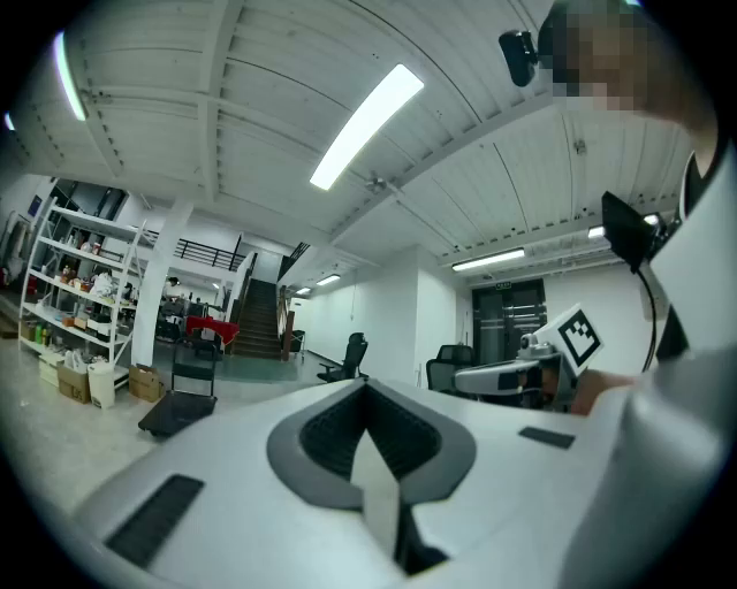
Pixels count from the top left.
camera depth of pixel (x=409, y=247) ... 10.4 feet.
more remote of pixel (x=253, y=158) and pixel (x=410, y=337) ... Pixel (x=410, y=337).
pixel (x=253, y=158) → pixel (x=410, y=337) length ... 10.6 feet.
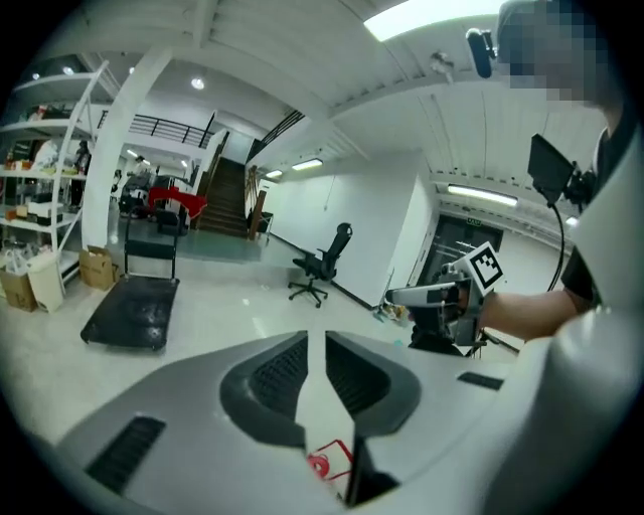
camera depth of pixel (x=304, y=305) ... 6.5 feet.
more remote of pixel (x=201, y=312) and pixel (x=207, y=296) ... Pixel (x=207, y=296).
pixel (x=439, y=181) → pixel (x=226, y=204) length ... 17.1 feet.
